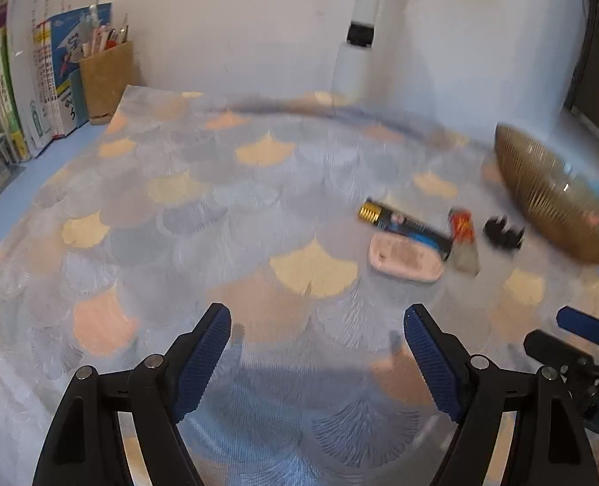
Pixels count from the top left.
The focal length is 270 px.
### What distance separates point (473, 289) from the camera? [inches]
6.7 inches

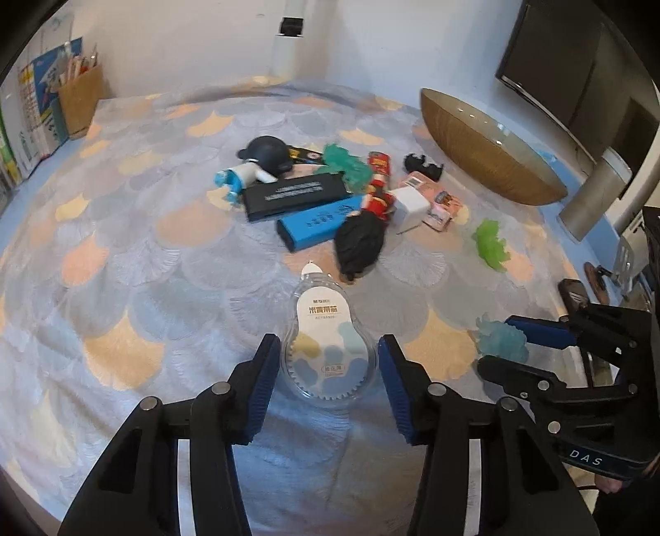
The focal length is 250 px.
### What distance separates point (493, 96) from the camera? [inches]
14.1 inches

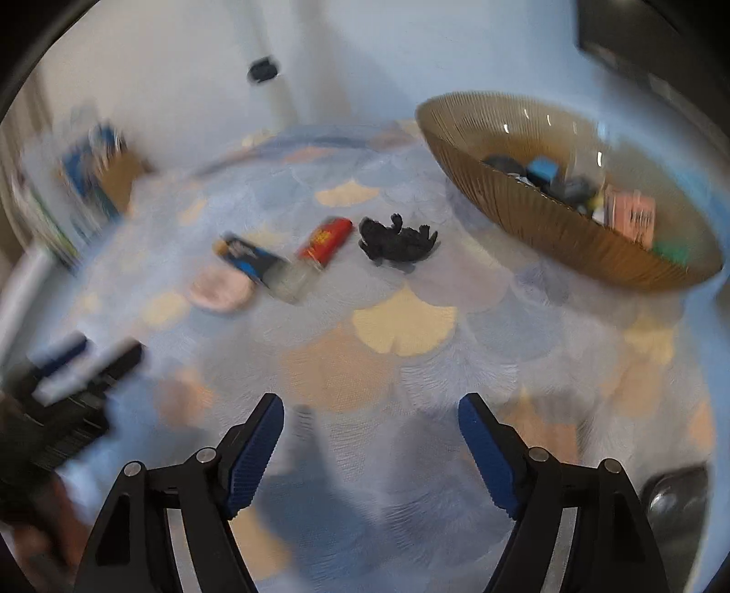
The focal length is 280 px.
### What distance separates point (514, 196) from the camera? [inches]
4.0 inches

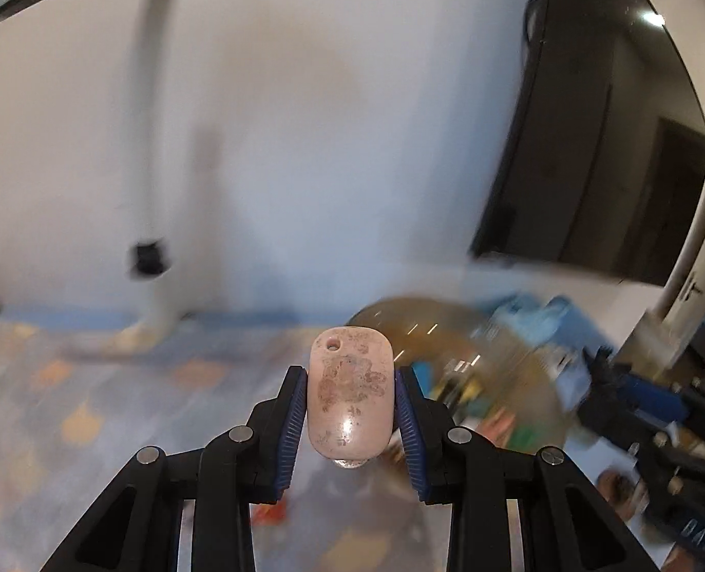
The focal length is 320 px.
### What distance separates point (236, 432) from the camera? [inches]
3.0 inches

